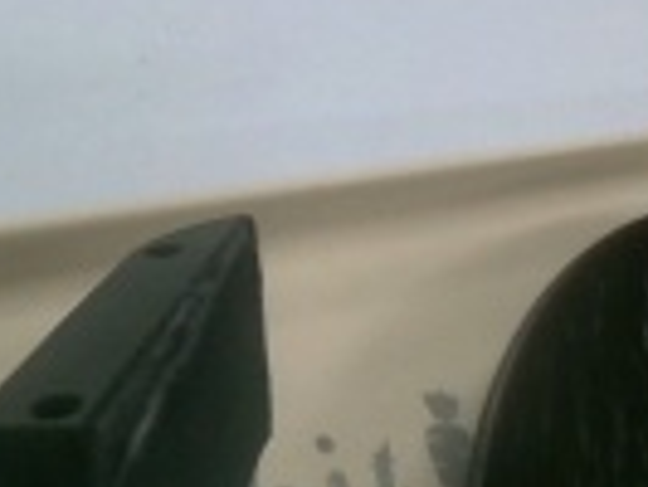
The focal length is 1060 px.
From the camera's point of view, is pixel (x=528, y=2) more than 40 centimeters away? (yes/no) No
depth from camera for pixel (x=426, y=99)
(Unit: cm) 23 centimeters
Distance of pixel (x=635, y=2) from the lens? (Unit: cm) 30 centimeters
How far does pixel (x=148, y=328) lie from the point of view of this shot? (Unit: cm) 8 centimeters
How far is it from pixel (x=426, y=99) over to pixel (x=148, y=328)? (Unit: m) 0.16 meters
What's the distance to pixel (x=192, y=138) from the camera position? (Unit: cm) 20 centimeters
